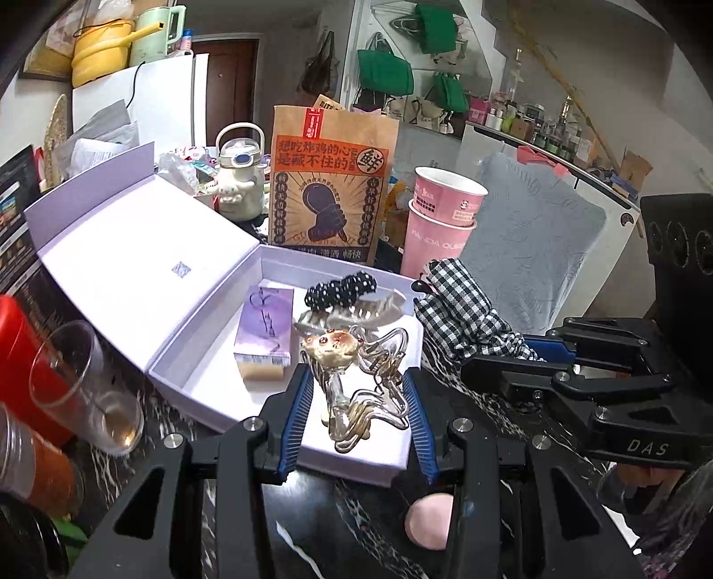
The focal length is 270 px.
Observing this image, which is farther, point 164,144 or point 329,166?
point 164,144

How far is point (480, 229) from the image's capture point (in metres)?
0.80

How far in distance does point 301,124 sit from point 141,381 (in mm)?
338

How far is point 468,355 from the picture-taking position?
0.405 ft

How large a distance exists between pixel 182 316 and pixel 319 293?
14.2 cm

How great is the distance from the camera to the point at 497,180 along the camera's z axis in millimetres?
730

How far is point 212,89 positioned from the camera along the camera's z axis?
2366 millimetres

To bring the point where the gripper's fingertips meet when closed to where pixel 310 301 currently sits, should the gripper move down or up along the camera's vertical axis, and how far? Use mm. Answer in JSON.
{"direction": "up", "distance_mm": 35}

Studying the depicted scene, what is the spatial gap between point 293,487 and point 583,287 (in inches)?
65.84

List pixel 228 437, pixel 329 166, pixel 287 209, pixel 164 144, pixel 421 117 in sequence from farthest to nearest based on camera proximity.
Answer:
pixel 421 117 → pixel 164 144 → pixel 287 209 → pixel 329 166 → pixel 228 437

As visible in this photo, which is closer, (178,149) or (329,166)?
(329,166)

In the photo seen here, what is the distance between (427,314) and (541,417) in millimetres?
256

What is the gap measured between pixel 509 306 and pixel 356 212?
636 mm

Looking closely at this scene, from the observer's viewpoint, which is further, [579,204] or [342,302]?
[579,204]

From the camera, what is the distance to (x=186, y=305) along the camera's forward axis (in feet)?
0.77

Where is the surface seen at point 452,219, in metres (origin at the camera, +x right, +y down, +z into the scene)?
(0.105, -0.090, 0.276)

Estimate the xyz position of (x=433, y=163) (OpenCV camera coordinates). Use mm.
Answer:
(647, -1146, 2006)

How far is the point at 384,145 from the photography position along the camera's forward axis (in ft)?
0.95

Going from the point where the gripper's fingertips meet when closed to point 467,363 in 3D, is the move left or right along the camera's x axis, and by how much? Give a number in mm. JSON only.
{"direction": "right", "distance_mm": 52}

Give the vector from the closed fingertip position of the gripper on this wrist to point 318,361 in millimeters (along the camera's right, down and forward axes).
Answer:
(-14, -12, -28)

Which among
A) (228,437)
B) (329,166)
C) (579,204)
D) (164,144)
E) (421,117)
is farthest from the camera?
(421,117)

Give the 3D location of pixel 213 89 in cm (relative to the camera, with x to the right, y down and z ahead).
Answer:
(-183.7, -274.8, 237.8)

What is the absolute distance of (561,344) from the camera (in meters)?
0.11

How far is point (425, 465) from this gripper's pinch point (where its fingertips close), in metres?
0.07

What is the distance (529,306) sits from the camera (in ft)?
2.34

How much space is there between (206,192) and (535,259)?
0.87 metres

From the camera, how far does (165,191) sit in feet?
0.96
